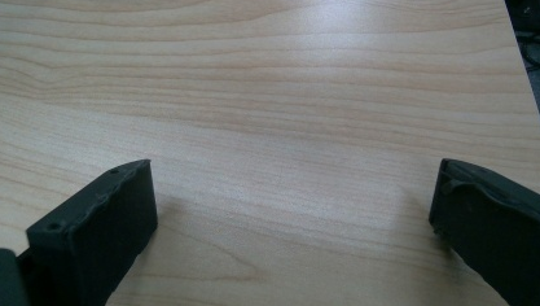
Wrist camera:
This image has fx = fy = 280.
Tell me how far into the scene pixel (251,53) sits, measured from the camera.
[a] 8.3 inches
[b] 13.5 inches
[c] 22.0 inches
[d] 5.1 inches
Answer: [d]
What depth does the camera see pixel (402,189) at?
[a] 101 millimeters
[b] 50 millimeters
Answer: [a]
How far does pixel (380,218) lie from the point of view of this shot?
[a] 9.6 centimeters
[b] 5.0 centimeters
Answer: [a]
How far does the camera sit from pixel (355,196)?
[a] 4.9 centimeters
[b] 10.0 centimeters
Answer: [b]
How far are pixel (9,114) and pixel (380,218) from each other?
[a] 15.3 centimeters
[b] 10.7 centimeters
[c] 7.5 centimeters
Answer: [a]
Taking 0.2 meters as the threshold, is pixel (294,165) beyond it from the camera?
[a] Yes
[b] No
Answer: [b]
